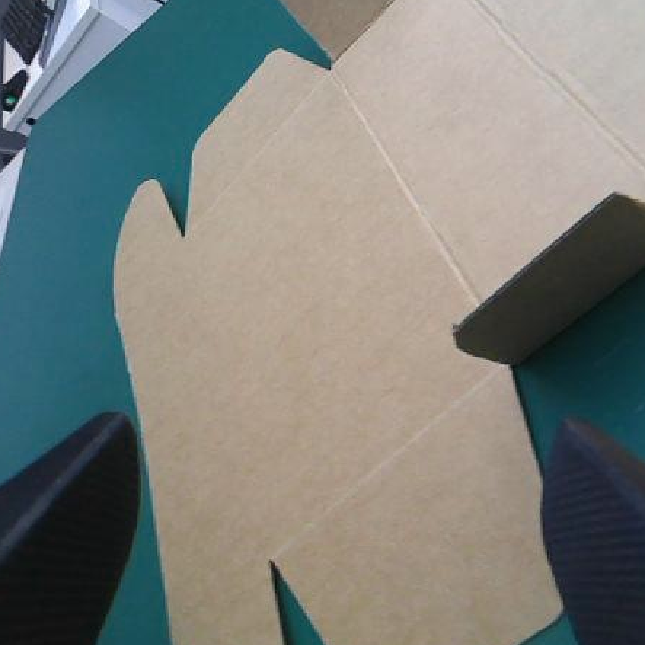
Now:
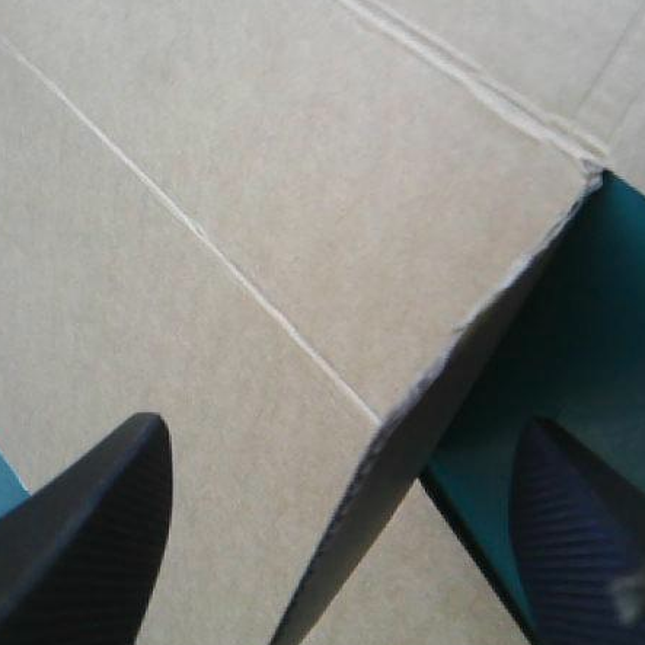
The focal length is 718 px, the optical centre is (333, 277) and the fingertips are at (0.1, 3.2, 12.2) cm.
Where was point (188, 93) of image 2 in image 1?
[461, 140]
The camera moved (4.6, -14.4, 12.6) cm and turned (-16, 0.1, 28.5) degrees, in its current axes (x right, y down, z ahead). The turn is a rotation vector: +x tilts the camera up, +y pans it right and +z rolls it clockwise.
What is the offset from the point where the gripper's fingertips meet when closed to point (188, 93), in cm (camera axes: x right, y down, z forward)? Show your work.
Match in image 1: (461, 140)
Lens distortion: small
With the camera's turn undone = (461, 140) rotated by (16, -0.1, -28.5) degrees = (331, -129)
Disparity in y = -129 - 93 = -222 px
Pixels from centre = -129 - 277 = -406 px
Depth = (focal length × move down - pixels from centre × move ahead) / disparity = (718 × (-14.4) - (-406) × 12.6) / (-222) = (-10339.2 - (-5115.6)) / (-222) = -5223.6 / (-222) = 23.5 cm
Right of the camera = (x - centre x) × depth / focal length = (188 - 333) × 23.5 / 718 = -4.7 cm
Down from the camera = (y - centre y) × depth / focal length = (93 - 277) × 23.5 / 718 = -6.0 cm
Offset = (right, down, depth) - fingertips = (-4.7, -6.0, 23.5) - (0.1, 3.2, 12.2) = (-4.8, -9.2, 11.3) cm
Would the fingertips close on that exact spot? no
